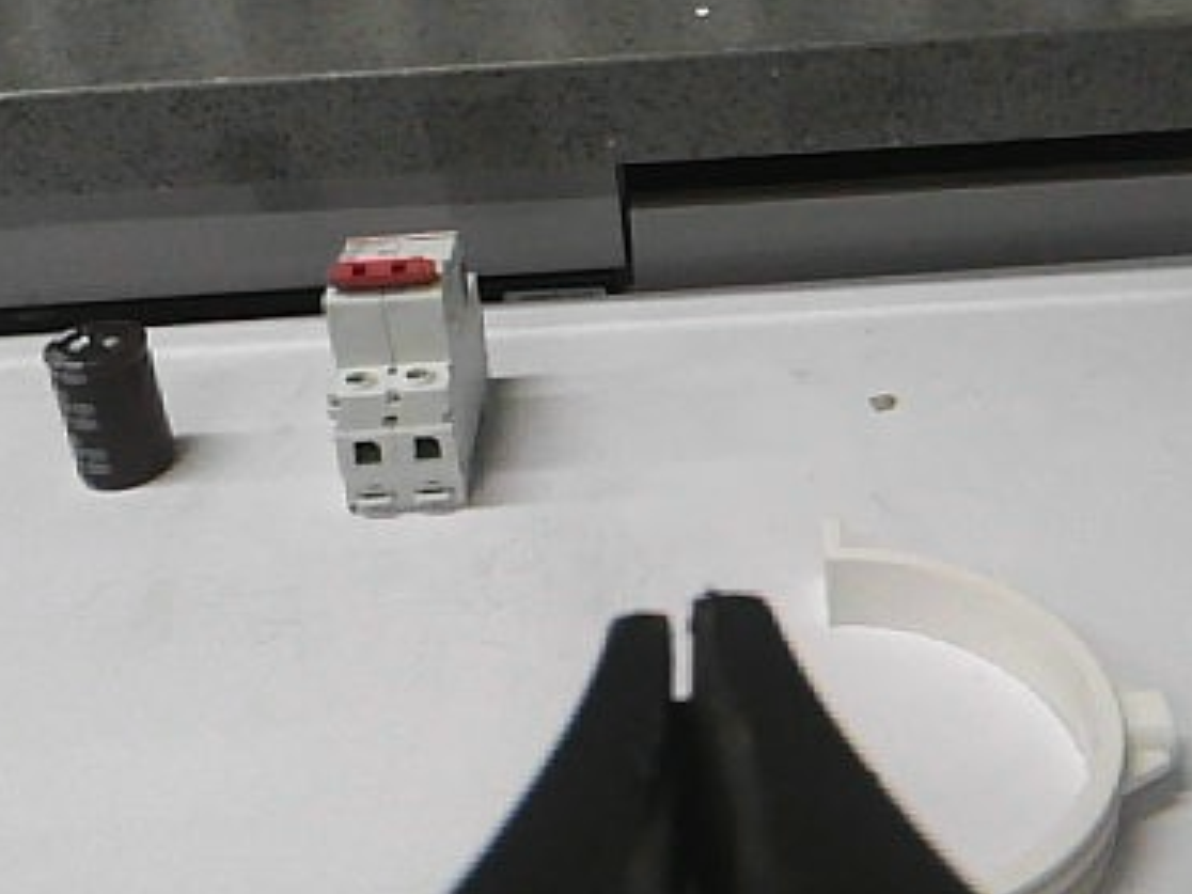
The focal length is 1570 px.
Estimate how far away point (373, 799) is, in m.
0.368
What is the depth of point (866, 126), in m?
0.545
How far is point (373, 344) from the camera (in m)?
0.463
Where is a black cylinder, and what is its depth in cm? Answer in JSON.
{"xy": [104, 382], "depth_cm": 48.0}
